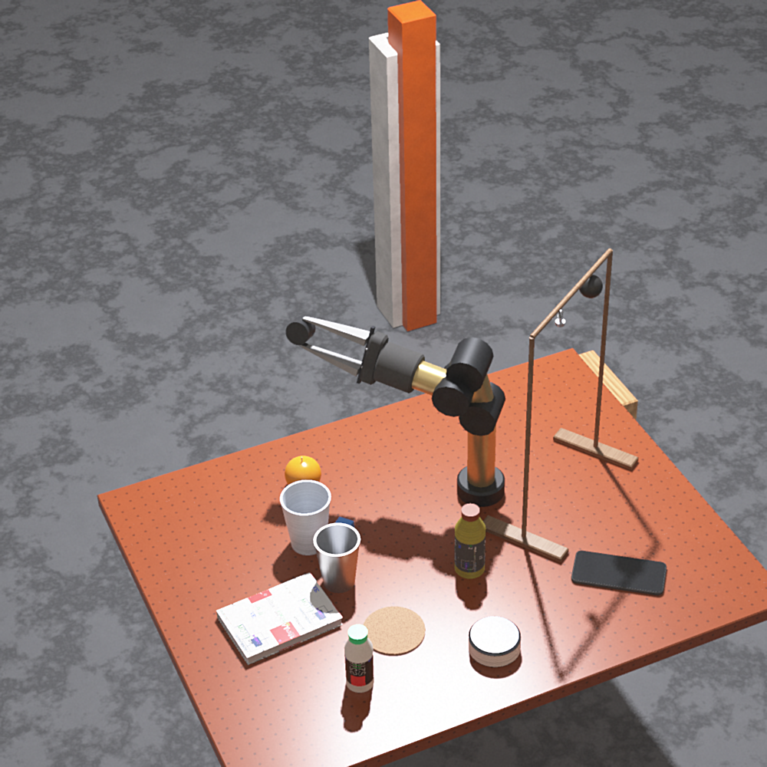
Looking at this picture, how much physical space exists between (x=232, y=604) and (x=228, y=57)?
337.3cm

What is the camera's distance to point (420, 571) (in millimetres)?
2937

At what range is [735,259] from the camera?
193.49 inches

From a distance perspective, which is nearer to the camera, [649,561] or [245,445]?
[649,561]

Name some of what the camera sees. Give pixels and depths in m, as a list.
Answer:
- cylinder (299,331): 2.958 m
- bottle (359,660): 2.687 m

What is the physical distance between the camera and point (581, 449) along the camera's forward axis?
3.160 metres

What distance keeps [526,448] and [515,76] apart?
3117 mm

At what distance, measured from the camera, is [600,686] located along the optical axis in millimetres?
3718

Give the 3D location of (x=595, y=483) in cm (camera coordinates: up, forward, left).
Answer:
(-18.0, 309.7, -38.1)

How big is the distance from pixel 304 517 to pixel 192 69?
324.0 centimetres

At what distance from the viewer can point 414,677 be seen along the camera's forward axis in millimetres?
2757

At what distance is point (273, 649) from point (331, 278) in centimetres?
221.6

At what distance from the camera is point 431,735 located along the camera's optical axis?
266.8cm

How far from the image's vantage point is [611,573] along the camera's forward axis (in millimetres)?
2913

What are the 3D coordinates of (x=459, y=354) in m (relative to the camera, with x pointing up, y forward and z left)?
(0.048, 2.886, -0.127)

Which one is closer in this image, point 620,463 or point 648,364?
point 620,463

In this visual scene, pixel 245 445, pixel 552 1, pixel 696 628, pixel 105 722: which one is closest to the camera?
pixel 696 628

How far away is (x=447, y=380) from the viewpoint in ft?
9.465
